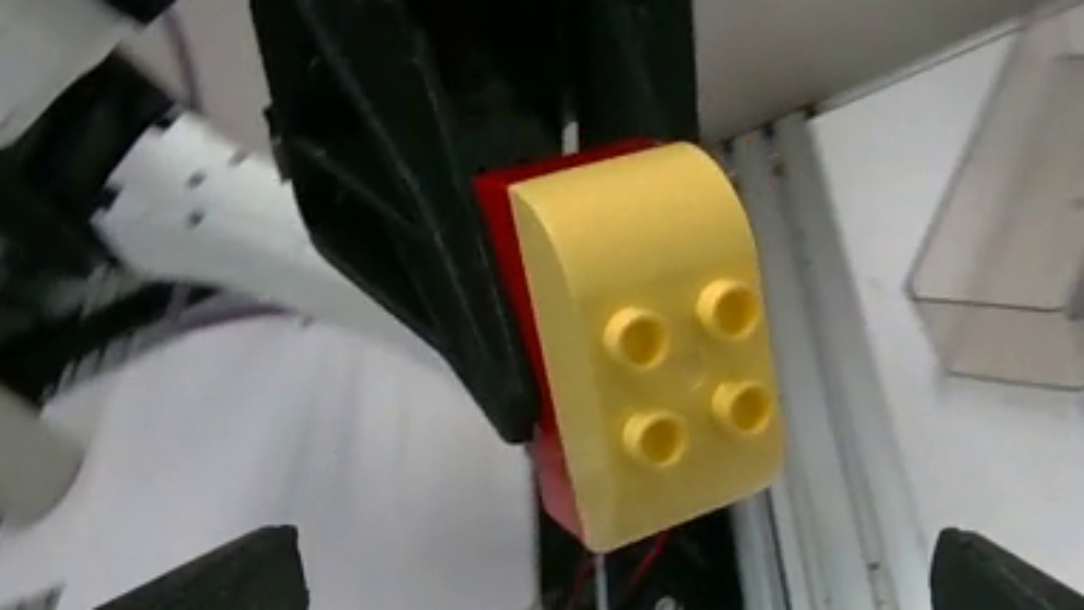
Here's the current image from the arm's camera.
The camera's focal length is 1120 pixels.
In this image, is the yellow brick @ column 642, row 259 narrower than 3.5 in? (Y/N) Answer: Y.
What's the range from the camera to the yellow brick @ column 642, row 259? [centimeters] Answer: ~16.7 cm.
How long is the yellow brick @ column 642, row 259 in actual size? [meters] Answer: ~0.058 m.
